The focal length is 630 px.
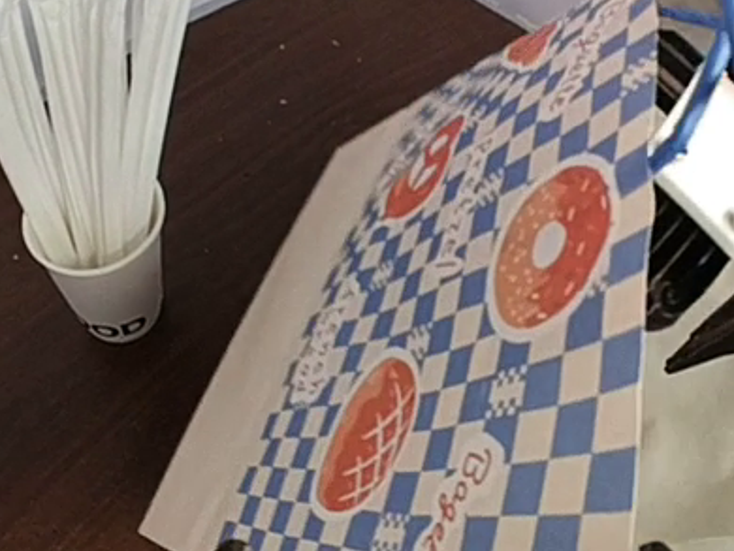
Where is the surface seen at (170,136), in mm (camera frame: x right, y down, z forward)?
(-176, -121, 536)

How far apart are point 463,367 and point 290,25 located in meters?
0.584

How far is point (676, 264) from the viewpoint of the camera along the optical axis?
14.0cm

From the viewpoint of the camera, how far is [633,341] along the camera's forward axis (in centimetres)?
11.1

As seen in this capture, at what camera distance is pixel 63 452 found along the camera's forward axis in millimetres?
377

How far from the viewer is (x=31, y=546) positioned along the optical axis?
1.114 feet

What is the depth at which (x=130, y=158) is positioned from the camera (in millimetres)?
338

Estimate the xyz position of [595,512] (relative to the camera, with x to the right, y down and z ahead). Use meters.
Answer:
(0.039, 0.042, 0.101)

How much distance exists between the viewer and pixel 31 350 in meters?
0.410

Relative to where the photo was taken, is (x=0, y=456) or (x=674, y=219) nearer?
(x=674, y=219)

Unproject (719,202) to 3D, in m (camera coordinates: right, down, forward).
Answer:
(0.085, -0.017, 0.136)

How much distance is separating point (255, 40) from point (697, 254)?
579 mm

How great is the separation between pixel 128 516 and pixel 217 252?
20.8 cm

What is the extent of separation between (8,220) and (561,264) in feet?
1.540

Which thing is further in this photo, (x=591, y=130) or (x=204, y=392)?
(x=204, y=392)

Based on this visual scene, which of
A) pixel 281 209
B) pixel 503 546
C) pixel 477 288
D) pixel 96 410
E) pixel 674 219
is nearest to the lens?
pixel 503 546

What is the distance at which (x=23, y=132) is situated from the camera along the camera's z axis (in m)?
0.309

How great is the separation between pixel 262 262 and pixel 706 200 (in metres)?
0.382

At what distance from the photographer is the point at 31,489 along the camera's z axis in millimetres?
359

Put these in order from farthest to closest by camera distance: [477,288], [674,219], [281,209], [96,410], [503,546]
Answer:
[281,209], [96,410], [477,288], [674,219], [503,546]

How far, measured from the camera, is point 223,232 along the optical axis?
49.2 cm

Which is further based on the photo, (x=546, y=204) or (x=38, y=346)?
(x=38, y=346)

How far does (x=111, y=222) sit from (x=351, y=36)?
1.307 ft
